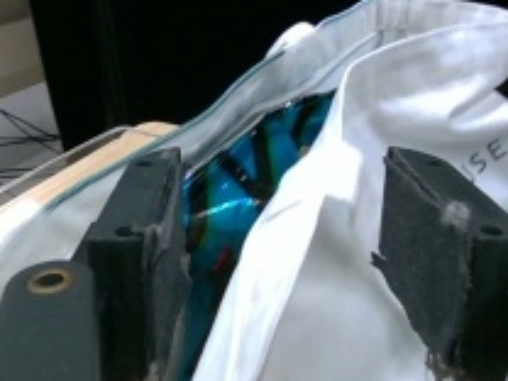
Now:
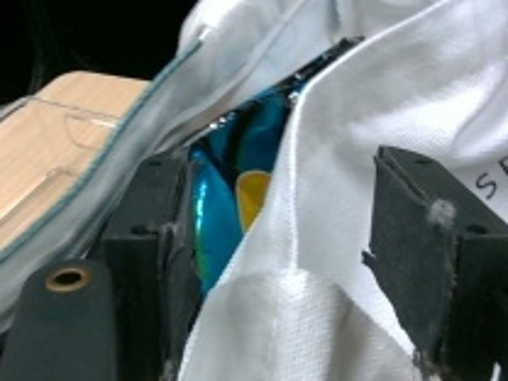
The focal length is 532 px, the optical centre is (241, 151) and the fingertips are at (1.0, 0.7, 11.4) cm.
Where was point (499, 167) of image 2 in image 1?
[487, 149]
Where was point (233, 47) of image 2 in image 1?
[304, 61]
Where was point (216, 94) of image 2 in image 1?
[290, 93]
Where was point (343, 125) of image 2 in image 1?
[374, 100]
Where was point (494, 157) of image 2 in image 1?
[483, 140]
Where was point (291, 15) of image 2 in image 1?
[345, 56]
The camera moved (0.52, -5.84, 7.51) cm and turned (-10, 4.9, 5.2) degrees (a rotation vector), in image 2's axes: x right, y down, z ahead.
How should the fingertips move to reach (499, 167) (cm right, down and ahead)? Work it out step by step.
Same point in image 1: (487, 149)
Lens distortion: small
Without the rotation = (487, 149) rotated by (10, -4.9, -5.2) degrees = (432, 37)
Shift in y = 37 - 167 = -130 px
Pixels from centre = 37 - 151 = -114 px
Depth = (focal length * move down - pixels from centre * move ahead) / shift = (532 * (-5.84) - (-114) * 7.51) / (-130) = (-3106.88 - (-856.14)) / (-130) = -2250.74 / (-130) = 17.3 cm
Right of the camera = (x - centre x) * depth / focal length = (499 - 241) * 17.3 / 532 = 8.4 cm
Down from the camera = (y - centre y) * depth / focal length = (167 - 151) * 17.3 / 532 = 0.5 cm
From the fingertips = (right, down, depth) - fingertips = (8.4, 0.5, 17.3) - (1.0, 0.7, 11.4) = (7.4, -0.2, 5.9) cm
Between the fingers? no
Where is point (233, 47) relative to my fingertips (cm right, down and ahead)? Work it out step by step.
Same point in image 1: (304, 61)
Lens distortion: small
Without the rotation = (304, 61) rotated by (10, -4.9, -5.2) degrees = (247, -41)
Shift in y = -41 - 47 = -88 px
Pixels from centre = -41 - 151 = -192 px
Depth = (focal length * move down - pixels from centre * move ahead) / shift = (532 * (-5.84) - (-192) * 7.51) / (-88) = (-3106.88 - (-1441.92)) / (-88) = -1664.96 / (-88) = 18.9 cm
Right of the camera = (x - centre x) * depth / focal length = (233 - 241) * 18.9 / 532 = -0.3 cm
Down from the camera = (y - centre y) * depth / focal length = (47 - 151) * 18.9 / 532 = -3.7 cm
From the fingertips = (right, down, depth) - fingertips = (-0.3, -3.7, 18.9) - (1.0, 0.7, 11.4) = (-1.3, -4.4, 7.5) cm
Between the fingers? no
